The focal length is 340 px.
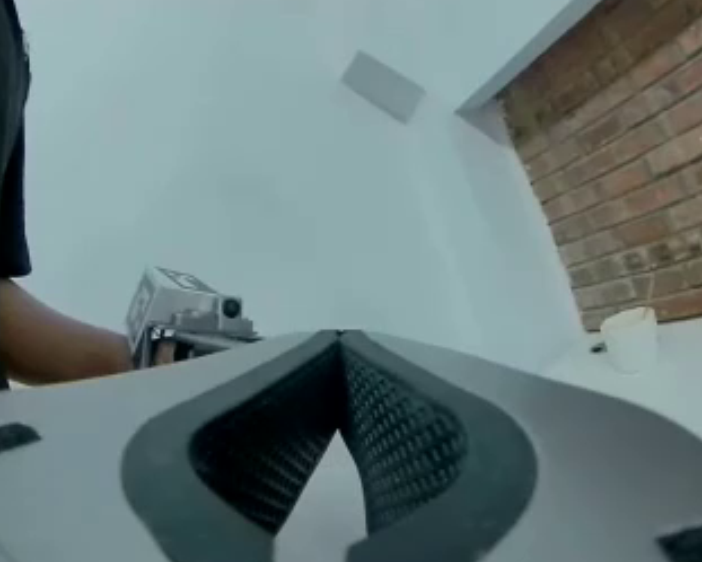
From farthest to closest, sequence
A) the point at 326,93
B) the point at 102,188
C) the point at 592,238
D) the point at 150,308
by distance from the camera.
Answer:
the point at 326,93
the point at 592,238
the point at 102,188
the point at 150,308

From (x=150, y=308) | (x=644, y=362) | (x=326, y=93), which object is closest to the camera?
(x=150, y=308)

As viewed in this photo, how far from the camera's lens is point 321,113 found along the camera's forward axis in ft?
2.841

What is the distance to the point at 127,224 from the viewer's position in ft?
2.160

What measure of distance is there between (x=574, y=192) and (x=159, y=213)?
97.7 cm

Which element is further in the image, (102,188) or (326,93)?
(326,93)

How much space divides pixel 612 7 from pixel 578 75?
0.173 meters

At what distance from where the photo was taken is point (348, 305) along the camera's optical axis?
31.93 inches

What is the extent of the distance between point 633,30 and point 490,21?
1.054 ft

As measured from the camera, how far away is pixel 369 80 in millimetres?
849

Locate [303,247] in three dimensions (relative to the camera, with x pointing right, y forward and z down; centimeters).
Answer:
(-11.1, 79.7, -7.7)

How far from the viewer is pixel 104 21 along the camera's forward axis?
0.657m

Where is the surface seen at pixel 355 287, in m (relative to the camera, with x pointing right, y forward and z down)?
(0.011, 0.823, 0.017)

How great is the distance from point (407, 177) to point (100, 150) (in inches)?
31.48

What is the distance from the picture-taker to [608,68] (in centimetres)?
53.3

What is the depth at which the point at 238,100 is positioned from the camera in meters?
0.787

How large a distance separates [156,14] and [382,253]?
974 millimetres

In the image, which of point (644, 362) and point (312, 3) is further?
point (312, 3)

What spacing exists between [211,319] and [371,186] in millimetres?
688

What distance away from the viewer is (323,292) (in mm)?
797

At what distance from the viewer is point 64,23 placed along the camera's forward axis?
60.8cm

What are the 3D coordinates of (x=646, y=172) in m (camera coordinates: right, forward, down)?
(0.619, 0.554, -0.182)

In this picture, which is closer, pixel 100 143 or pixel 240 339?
pixel 240 339
